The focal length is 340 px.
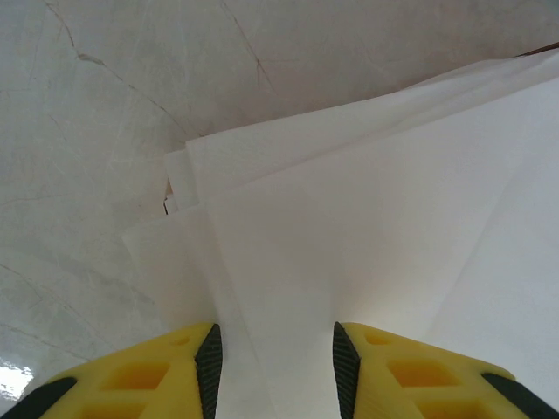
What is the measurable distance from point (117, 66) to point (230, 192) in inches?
3.25

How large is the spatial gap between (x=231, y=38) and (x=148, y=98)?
41 millimetres

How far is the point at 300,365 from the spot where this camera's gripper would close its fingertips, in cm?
1.2

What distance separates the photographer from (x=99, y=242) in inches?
5.37

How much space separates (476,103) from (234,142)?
0.072 m

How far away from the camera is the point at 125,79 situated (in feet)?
0.421

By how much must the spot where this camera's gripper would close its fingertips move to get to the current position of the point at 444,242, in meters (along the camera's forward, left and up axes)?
(0.010, -0.050, 0.026)

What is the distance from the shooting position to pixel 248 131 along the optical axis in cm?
8.0

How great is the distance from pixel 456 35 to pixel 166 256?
16.7 cm

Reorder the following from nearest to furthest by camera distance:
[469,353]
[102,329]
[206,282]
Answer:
1. [206,282]
2. [469,353]
3. [102,329]

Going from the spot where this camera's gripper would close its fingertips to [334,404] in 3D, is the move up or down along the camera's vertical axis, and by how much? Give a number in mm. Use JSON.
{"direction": "down", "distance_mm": 24}

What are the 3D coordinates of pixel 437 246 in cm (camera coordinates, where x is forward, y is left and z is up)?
(10.2, -4.9, -1.1)

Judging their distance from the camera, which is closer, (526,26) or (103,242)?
(103,242)

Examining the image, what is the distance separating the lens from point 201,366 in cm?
7.3

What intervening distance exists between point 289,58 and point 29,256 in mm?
130

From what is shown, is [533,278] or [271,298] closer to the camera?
[271,298]

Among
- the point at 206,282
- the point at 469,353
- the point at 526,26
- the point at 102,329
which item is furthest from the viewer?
the point at 526,26

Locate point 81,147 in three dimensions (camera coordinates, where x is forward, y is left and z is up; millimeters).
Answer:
(129, 73, 24)

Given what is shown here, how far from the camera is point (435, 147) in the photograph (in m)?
0.095

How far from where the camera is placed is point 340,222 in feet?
0.297

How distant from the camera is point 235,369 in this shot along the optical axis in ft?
0.311

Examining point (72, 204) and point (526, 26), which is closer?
point (72, 204)

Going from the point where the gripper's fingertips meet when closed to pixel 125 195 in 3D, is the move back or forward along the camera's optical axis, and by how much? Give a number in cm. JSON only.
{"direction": "forward", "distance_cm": 4.3}

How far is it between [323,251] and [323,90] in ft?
0.282

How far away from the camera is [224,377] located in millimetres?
95

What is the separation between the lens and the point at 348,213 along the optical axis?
9.1 centimetres

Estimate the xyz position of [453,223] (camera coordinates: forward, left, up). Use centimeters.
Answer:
(10.2, -5.4, -0.4)
